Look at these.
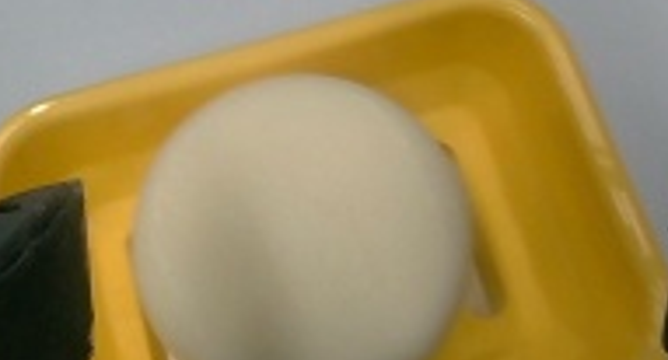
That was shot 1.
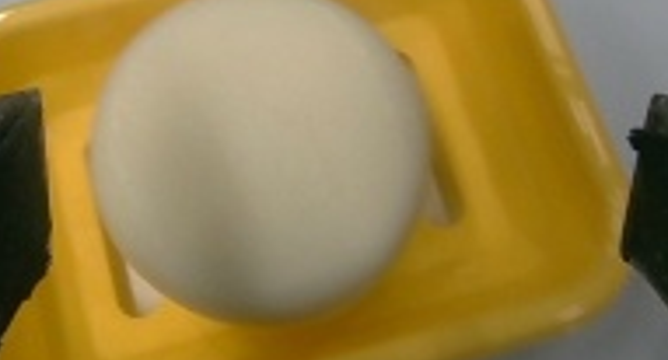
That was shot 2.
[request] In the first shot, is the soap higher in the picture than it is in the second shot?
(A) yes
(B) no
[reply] B
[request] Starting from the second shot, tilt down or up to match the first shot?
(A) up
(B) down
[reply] A
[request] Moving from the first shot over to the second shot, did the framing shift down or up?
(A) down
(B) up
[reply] A
